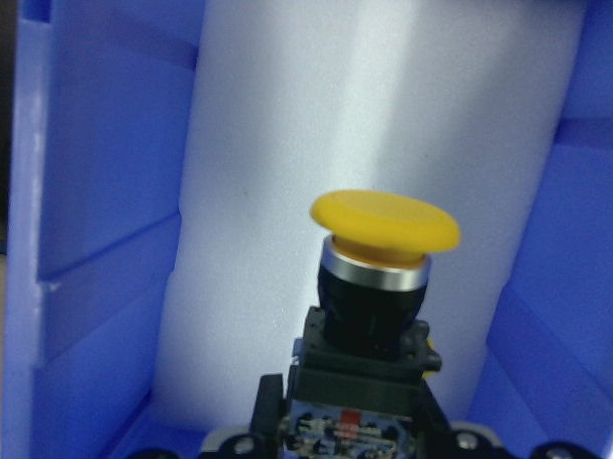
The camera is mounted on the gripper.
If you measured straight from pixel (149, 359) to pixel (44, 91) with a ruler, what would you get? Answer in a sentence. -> Pixel (149, 359) and pixel (44, 91) are 17.2 cm apart.
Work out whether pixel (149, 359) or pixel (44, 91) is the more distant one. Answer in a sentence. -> Between pixel (149, 359) and pixel (44, 91), the object deeper in the scene is pixel (149, 359).
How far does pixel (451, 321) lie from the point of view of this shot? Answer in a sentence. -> Pixel (451, 321) sits 24.9 cm from the camera.
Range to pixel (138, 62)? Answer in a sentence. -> The distance from the camera to pixel (138, 62) comes out to 17.7 cm.
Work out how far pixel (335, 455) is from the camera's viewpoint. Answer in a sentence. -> Pixel (335, 455) appears at a camera distance of 13.7 cm.
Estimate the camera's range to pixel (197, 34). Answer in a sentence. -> The distance between the lens and pixel (197, 34) is 22.5 cm.
